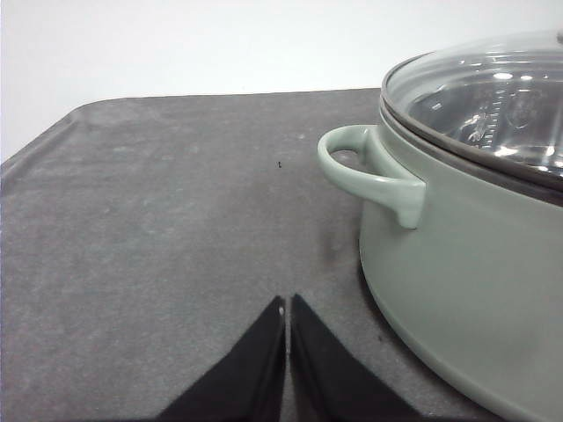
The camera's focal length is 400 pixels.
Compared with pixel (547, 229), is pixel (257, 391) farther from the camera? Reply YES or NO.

NO

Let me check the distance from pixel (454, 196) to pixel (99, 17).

Close to 691 millimetres.

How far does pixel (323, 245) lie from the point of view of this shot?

Depth: 346 millimetres.

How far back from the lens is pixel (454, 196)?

It's about 166 millimetres away.

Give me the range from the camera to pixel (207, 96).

About 731 millimetres from the camera.

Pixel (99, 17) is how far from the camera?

About 653 millimetres.

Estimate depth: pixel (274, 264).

Approximately 329 millimetres.

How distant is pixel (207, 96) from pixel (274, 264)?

roughly 495 millimetres

